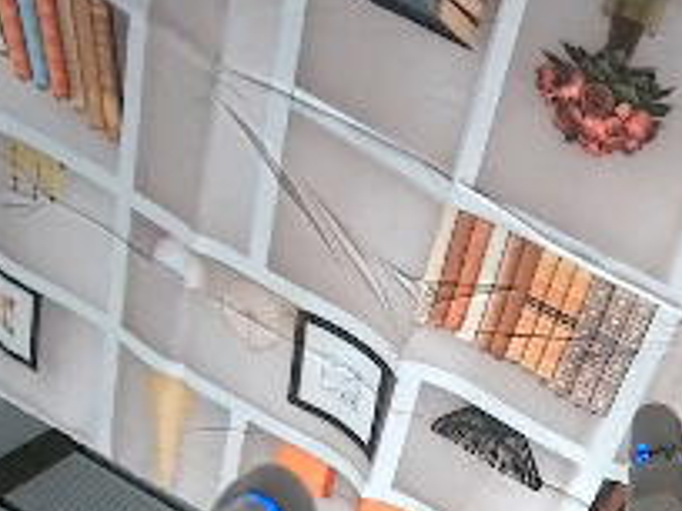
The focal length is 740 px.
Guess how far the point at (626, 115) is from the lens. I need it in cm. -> The camera is 51.8 cm from the point at (626, 115).
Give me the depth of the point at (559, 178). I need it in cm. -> 55.5 cm from the camera.
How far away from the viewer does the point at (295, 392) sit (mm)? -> The point at (295, 392) sits about 750 mm away.
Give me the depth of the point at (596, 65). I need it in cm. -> Estimated at 52.0 cm.
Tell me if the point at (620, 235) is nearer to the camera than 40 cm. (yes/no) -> no
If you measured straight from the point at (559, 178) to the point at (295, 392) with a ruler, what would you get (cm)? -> It's about 33.4 cm.
